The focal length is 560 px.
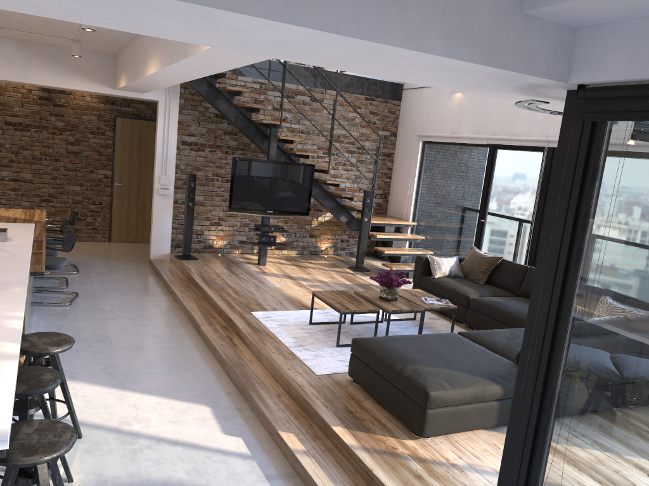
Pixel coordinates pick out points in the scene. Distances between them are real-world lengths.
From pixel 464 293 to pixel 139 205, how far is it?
5997mm

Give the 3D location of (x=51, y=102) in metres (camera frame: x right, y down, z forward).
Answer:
(-4.26, -2.32, 8.76)

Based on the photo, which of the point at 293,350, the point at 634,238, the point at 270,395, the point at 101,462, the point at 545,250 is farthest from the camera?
the point at 293,350

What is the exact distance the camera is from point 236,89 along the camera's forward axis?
7.32 meters

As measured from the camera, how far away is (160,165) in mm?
7974

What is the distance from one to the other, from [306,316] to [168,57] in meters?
2.88

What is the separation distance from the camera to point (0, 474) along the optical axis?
3.09 metres

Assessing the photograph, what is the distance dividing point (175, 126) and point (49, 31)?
85.3 inches

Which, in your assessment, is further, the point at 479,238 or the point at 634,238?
the point at 479,238

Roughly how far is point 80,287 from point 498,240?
533cm

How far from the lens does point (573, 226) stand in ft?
6.87

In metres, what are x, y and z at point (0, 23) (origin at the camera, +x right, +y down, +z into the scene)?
(-3.36, -2.38, 5.83)

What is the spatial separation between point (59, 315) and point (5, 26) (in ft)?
10.4

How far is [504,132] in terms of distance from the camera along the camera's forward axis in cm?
731

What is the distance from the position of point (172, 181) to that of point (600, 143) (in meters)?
6.89

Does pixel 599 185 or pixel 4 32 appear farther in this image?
pixel 4 32

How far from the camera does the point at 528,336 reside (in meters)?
2.27

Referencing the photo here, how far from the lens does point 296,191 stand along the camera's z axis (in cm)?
793

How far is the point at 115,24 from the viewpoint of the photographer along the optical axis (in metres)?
1.77

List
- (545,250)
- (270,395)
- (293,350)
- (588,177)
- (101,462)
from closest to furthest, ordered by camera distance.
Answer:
(588,177) → (545,250) → (101,462) → (270,395) → (293,350)

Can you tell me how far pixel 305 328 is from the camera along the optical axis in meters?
5.49

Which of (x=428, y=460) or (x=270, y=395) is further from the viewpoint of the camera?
(x=270, y=395)

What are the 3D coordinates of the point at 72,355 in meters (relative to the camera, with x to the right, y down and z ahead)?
(-2.13, 0.88, 4.75)
